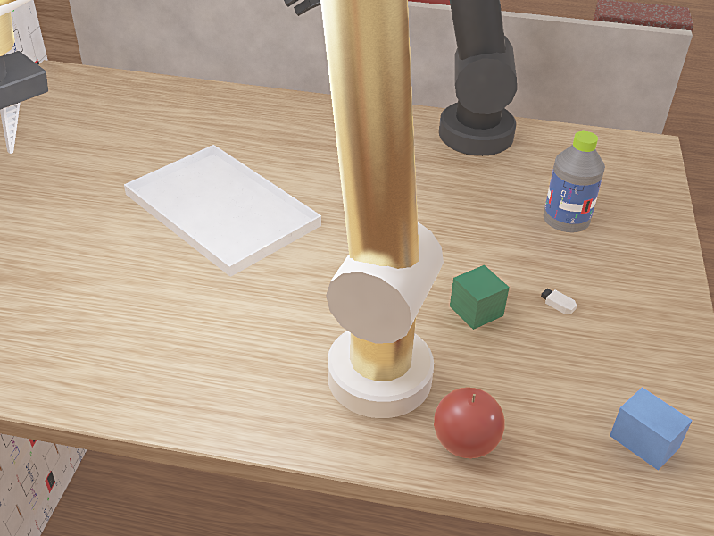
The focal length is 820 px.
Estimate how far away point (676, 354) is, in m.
0.954
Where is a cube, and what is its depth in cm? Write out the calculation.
Location: (478, 297)
Edge pixels: (459, 276), (499, 317)
Size in pixels = sqrt((499 - 459)**2 + (317 - 276)**2) = 57 px
Real size ~ 7.1 cm
Depth = focal length * real size / size in pixels = 820 * 7.1 / 57 = 102.1 cm
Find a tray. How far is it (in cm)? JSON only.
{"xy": [223, 208], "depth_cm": 114.0}
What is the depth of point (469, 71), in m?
1.182
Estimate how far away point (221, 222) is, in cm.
111.5
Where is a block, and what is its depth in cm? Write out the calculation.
Location: (650, 428)
Edge pixels: (619, 408), (679, 447)
Size in pixels = sqrt((679 - 619)**2 + (447 - 408)**2) = 72 px
Real size ~ 7.1 cm
Depth = focal length * real size / size in pixels = 820 * 7.1 / 72 = 80.9 cm
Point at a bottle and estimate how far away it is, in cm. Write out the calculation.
Location: (575, 185)
Edge pixels: (563, 230), (588, 131)
Size in pixels = sqrt((588 - 563)**2 + (230 - 131)**2) = 102 px
Real size ~ 13.9 cm
Depth = focal length * real size / size in pixels = 820 * 13.9 / 102 = 111.7 cm
